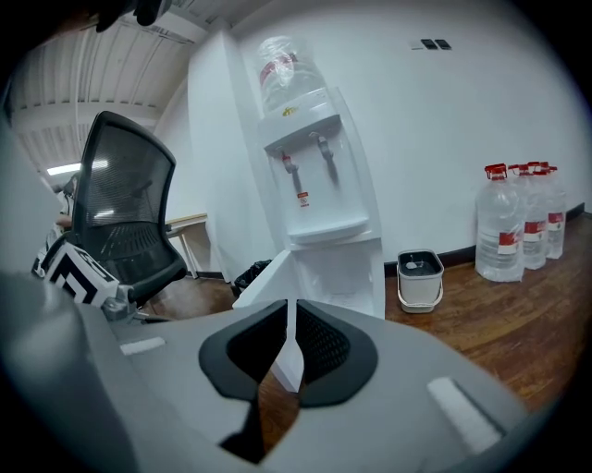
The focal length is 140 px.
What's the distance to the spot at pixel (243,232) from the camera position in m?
I'd say 0.775 m.
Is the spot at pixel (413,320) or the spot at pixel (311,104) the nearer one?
Should be the spot at pixel (311,104).
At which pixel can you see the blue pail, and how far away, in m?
I'd need a view that shows the blue pail, and this one doesn't.
